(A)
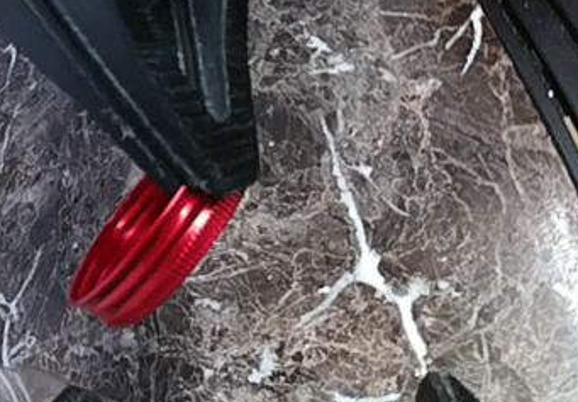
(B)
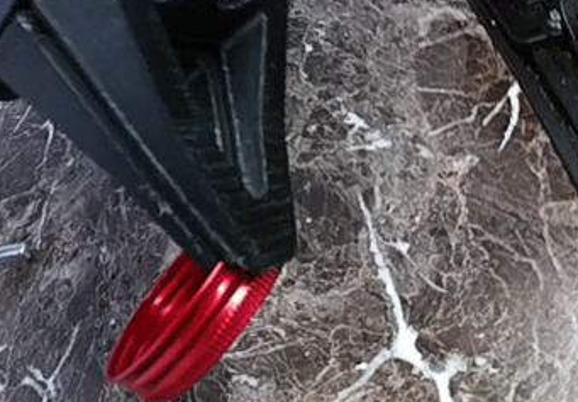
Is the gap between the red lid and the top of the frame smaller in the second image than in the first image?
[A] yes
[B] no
B
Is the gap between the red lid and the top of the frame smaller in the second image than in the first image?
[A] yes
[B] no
B
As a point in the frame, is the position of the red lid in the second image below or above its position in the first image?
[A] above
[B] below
B
